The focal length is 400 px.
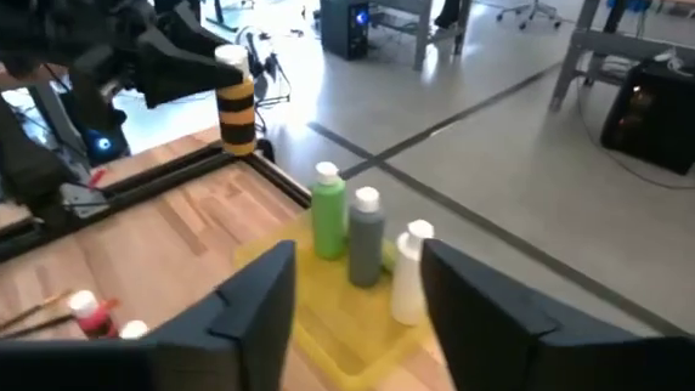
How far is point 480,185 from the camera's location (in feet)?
7.124

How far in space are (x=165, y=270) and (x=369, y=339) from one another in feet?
1.112

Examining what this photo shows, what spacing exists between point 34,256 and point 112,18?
0.535 metres

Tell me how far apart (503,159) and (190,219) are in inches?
80.86

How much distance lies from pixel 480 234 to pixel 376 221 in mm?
1481

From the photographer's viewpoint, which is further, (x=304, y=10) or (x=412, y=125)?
(x=304, y=10)

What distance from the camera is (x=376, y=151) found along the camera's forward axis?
243.4 cm

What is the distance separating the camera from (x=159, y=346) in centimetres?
3.7

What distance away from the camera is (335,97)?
3.013 meters

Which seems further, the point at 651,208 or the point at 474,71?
the point at 474,71

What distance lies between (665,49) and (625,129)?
17.72 inches

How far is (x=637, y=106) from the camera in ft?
7.293

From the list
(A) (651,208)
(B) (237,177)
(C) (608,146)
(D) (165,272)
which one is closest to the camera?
(D) (165,272)

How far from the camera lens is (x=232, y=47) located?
0.330 metres

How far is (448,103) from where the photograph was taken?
290.9 centimetres

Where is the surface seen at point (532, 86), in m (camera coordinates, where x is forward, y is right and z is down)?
(3.125, 1.440, -0.849)

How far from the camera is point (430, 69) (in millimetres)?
3411

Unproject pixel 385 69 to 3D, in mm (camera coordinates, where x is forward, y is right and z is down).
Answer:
(3400, 325, -1080)

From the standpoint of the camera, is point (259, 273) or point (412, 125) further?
point (412, 125)

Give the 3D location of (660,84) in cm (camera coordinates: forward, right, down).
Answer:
(209.4, 161.6, -57.5)

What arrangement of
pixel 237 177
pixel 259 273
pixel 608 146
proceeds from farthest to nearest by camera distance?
pixel 608 146 → pixel 237 177 → pixel 259 273

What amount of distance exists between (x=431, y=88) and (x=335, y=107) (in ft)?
2.666

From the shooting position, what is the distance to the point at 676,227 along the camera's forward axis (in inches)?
74.75
